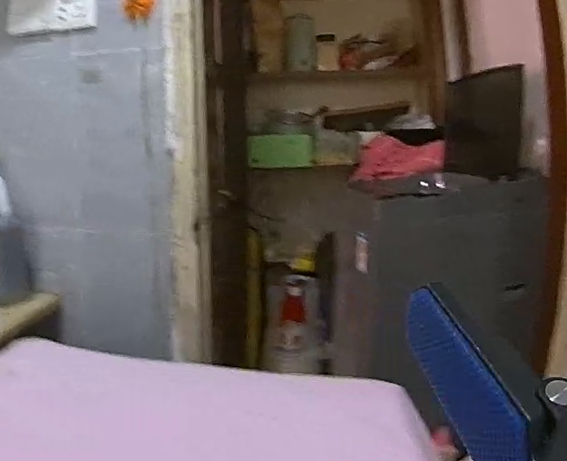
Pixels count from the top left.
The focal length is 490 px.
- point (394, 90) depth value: 198cm
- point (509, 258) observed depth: 116cm
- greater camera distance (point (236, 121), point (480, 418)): point (236, 121)
